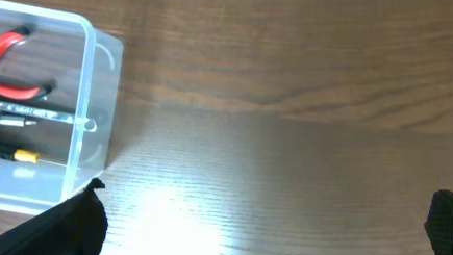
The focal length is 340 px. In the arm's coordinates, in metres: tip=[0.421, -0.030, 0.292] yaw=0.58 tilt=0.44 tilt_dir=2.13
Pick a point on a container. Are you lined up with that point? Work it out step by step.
Container: pixel (69, 55)
Spot straight below the gripper: (262, 126)
Gap right in the image ≈ -0.229 m
Gap up in the image ≈ 0.082 m
Image right, in the arm's axes = (cos(yaw), sin(yaw)) = (cos(0.58), sin(0.58)) = (0.836, 0.548)
Image up, in the arm's axes = (-sin(yaw), cos(yaw)) = (-0.548, 0.836)
Move = gap right × image right + gap up × image up = -0.229 × (0.836, 0.548) + 0.082 × (-0.548, 0.836) = (-0.236, -0.057) m
Target = tip + move = (0.421, -0.030) + (-0.236, -0.057) = (0.185, -0.087) m
Distance to move = √((-0.236)² + (-0.057)²) = 0.243 m
Lined up (within 0.02 m)? 0.243 ≥ 0.02, so no
